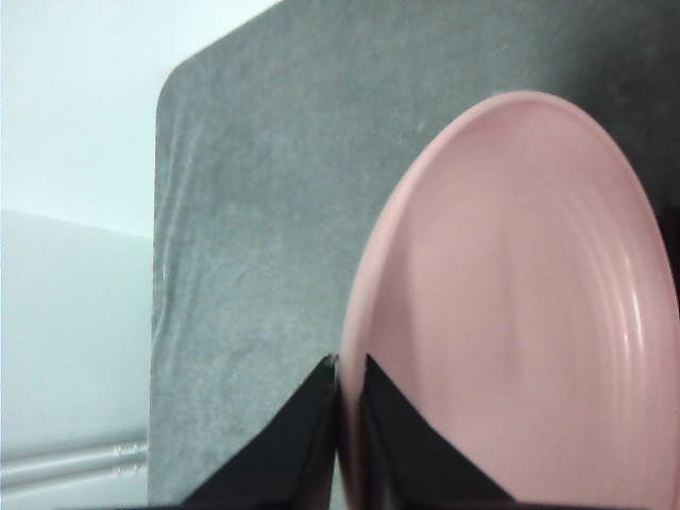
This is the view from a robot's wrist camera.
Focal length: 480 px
The pink plate at (522,308) has a depth from the camera of 19.2 centimetres.
Looking through the camera, the spot at (329,234) is about 46.1 centimetres away.
The spot at (514,85) lies at roughly 37.5 centimetres from the camera.
In camera coordinates, the spot at (422,485) has a depth of 7.1 centimetres.
Of the two, the spot at (306,115) and the spot at (631,88), the one nearest the camera is the spot at (631,88).
Seen from the camera, the spot at (252,406) lies at a depth of 48.5 centimetres.
Along the camera's viewing axis, the spot at (560,409) is 19.8 centimetres out.
Measured point to point, the spot at (422,485) and the spot at (329,234) are 39.5 centimetres apart.
